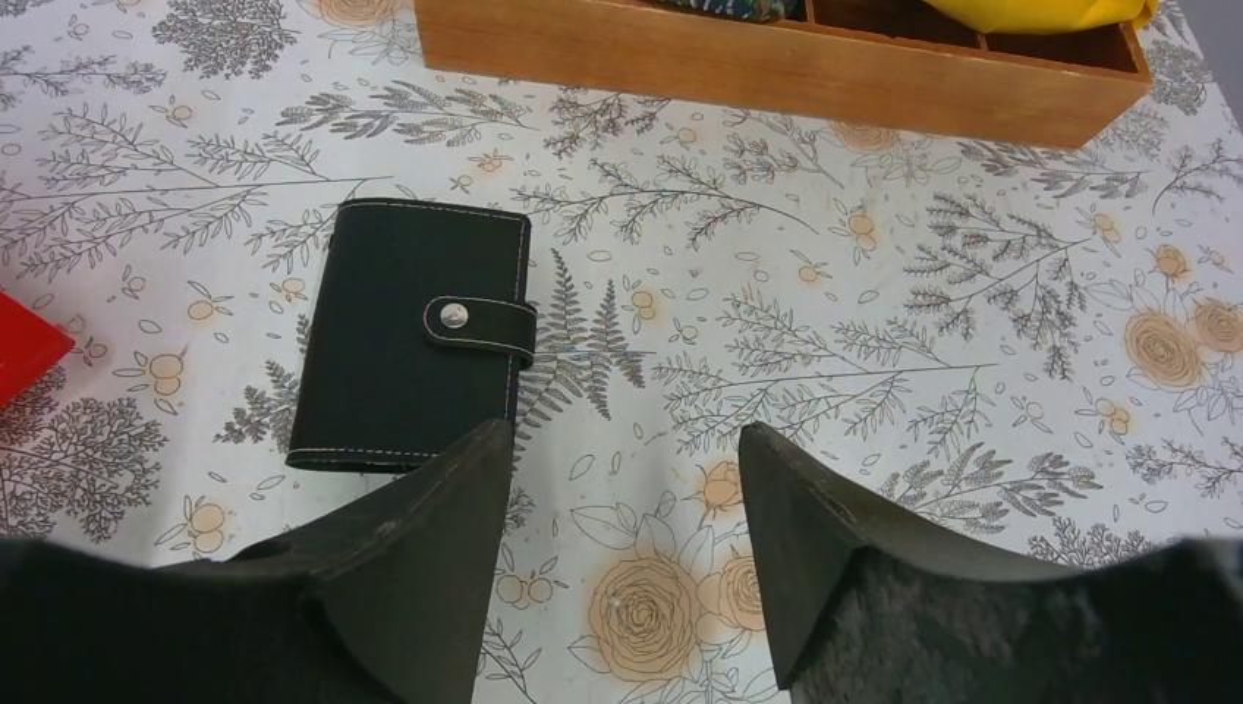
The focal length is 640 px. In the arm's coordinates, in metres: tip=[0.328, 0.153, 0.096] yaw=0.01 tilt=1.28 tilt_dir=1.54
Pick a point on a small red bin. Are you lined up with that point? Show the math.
Small red bin: pixel (37, 343)
Spot straight below the gripper: (593, 507)
Error right in the image ≈ -0.178 m
Error up in the image ≈ 0.040 m
Image right, in the arm's axes = (cos(yaw), sin(yaw)) = (cos(0.01), sin(0.01)) = (1.000, 0.010)
Image up, in the arm's axes = (-sin(yaw), cos(yaw)) = (-0.010, 1.000)
Move = error right * image right + error up * image up = -0.178 * (1.000, 0.010) + 0.040 * (-0.010, 1.000) = (-0.178, 0.038) m
New position = tip + move = (0.328, 0.153) + (-0.178, 0.038) = (0.150, 0.191) m
Length of the move = sqrt((-0.178)^2 + 0.038^2) = 0.182 m
Lined up (within 0.02 m)? 0.182 >= 0.02, so no
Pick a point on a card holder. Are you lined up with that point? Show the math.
Card holder: pixel (421, 345)
Spot straight below the gripper: (593, 507)
Error right in the image ≈ -0.064 m
Error up in the image ≈ 0.052 m
Image right, in the arm's axes = (cos(yaw), sin(yaw)) = (cos(0.01), sin(0.01)) = (1.000, 0.010)
Image up, in the arm's axes = (-sin(yaw), cos(yaw)) = (-0.010, 1.000)
Move = error right * image right + error up * image up = -0.064 * (1.000, 0.010) + 0.052 * (-0.010, 1.000) = (-0.065, 0.051) m
New position = tip + move = (0.328, 0.153) + (-0.065, 0.051) = (0.263, 0.204) m
Length of the move = sqrt((-0.065)^2 + 0.051^2) = 0.083 m
Lined up (within 0.02 m)? 0.083 >= 0.02, so no
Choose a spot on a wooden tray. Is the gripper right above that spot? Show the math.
Wooden tray: pixel (869, 62)
Spot straight below the gripper: (593, 507)
Error right in the image ≈ 0.120 m
Error up in the image ≈ 0.199 m
Image right, in the arm's axes = (cos(yaw), sin(yaw)) = (cos(0.01), sin(0.01)) = (1.000, 0.010)
Image up, in the arm's axes = (-sin(yaw), cos(yaw)) = (-0.010, 1.000)
Move = error right * image right + error up * image up = 0.120 * (1.000, 0.010) + 0.199 * (-0.010, 1.000) = (0.118, 0.200) m
New position = tip + move = (0.328, 0.153) + (0.118, 0.200) = (0.446, 0.353) m
Length of the move = sqrt(0.118^2 + 0.200^2) = 0.232 m
Lined up (within 0.02 m)? 0.232 >= 0.02, so no
